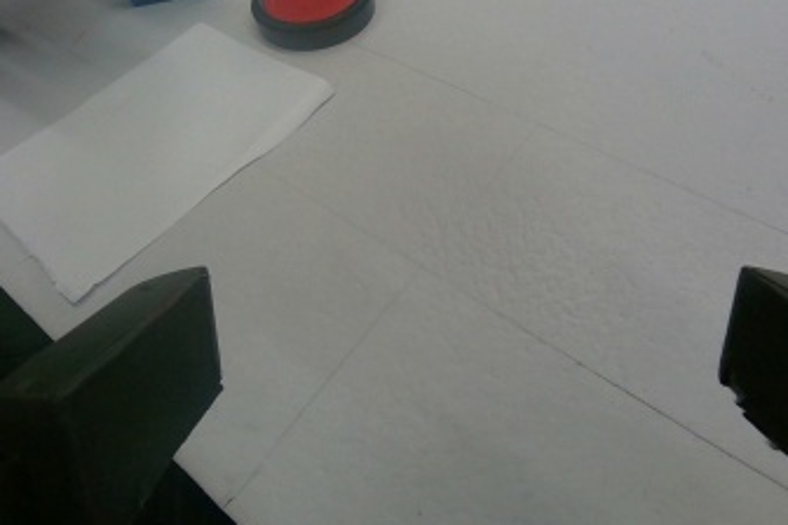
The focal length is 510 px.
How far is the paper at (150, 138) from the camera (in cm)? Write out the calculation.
Actual size ~ 14.5 cm
Opposite edges: (22, 239), (258, 54)
Size in pixels = sqrt((258 - 22)**2 + (239 - 54)**2) = 300 px
Depth = focal length * actual size / size in pixels = 510 * 14.5 / 300 = 24.6 cm
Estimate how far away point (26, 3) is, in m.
0.322
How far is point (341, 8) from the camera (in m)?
0.276
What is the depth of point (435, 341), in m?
0.187
